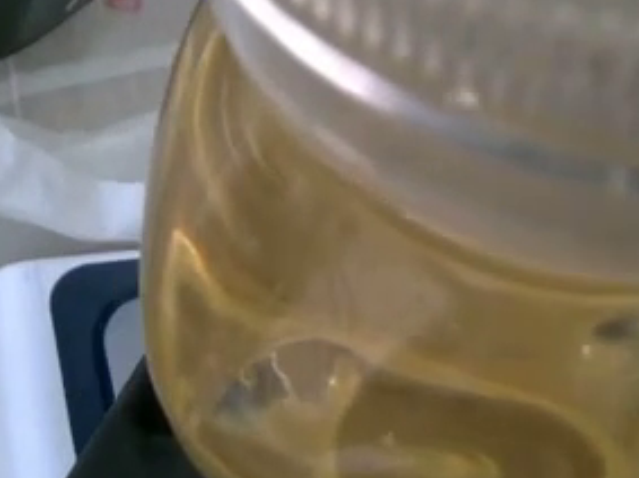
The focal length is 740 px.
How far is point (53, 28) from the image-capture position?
0.962ft

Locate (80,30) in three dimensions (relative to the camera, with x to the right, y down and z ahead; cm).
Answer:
(-9.3, -8.2, 30.4)

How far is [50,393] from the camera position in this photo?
0.186m

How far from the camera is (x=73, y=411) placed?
18.5cm

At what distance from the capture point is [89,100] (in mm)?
291

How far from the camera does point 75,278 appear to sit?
7.87 inches

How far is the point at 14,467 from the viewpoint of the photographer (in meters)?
0.185

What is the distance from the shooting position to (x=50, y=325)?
0.193 m

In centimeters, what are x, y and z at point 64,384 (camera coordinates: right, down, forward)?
(-6.1, 3.5, 18.7)

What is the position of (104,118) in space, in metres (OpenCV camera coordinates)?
(-0.080, -0.045, 0.290)

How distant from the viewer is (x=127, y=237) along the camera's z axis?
0.726 feet

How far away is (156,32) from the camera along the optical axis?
323 mm
